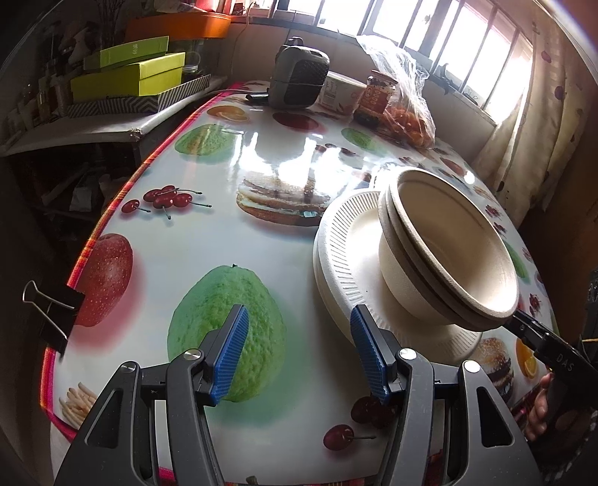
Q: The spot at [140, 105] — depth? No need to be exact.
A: approximately 11 inches
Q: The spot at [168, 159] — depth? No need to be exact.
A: approximately 8 inches
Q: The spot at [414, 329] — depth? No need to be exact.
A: approximately 5 inches
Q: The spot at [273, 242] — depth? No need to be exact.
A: approximately 7 inches
